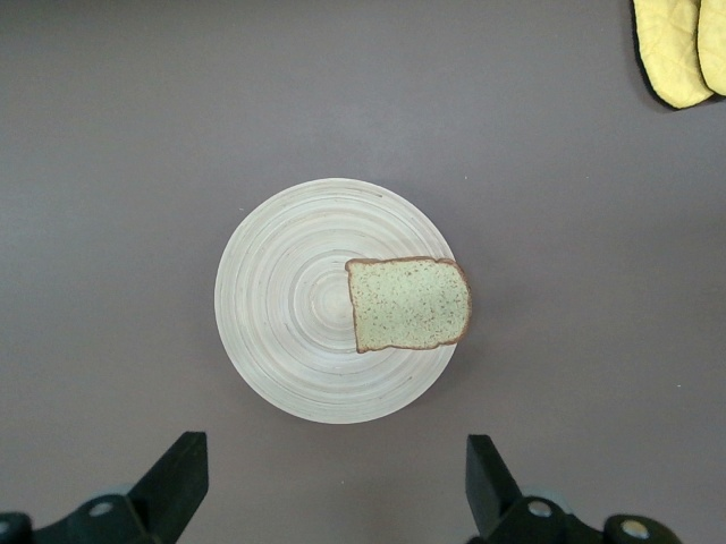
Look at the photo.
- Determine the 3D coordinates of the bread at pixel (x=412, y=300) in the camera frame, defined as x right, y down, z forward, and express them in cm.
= [5.3, 2.8, 51.1]
